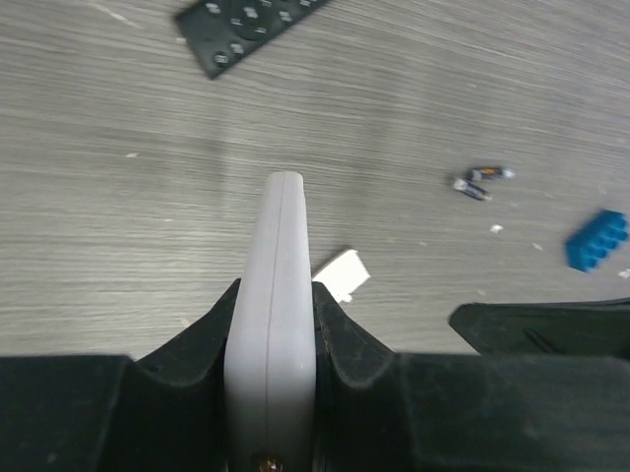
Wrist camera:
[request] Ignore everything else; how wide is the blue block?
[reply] about 37mm
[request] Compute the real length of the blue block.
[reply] about 74mm
